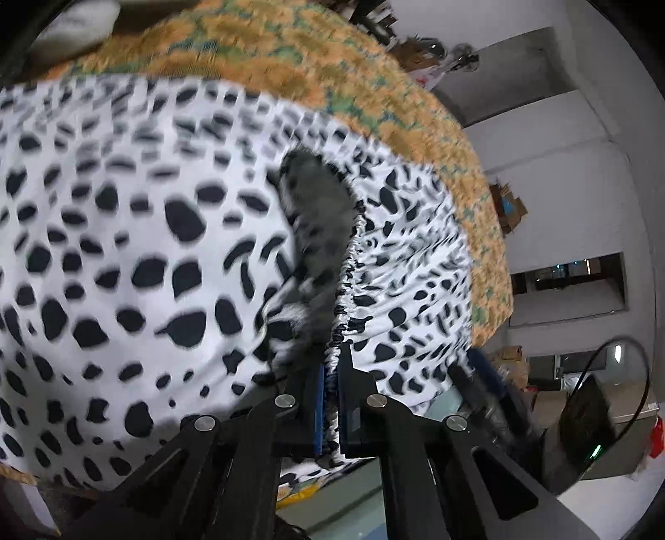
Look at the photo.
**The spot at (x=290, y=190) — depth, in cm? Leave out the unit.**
13.0

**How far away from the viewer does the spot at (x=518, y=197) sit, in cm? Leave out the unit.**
287.7

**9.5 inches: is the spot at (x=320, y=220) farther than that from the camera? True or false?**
false

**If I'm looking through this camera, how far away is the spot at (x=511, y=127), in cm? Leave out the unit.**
261.2

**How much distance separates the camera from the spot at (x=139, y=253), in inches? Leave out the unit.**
3.2

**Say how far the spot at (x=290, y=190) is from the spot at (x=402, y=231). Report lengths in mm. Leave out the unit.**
84

